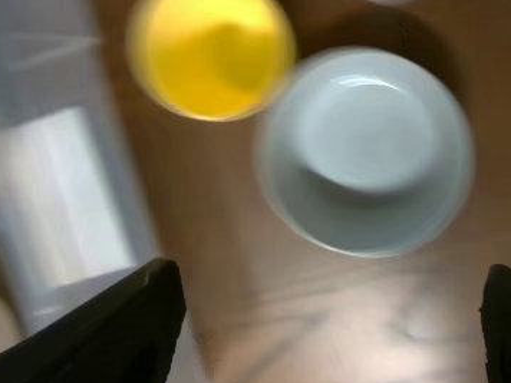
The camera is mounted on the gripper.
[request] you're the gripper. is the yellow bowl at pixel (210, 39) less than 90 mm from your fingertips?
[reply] No
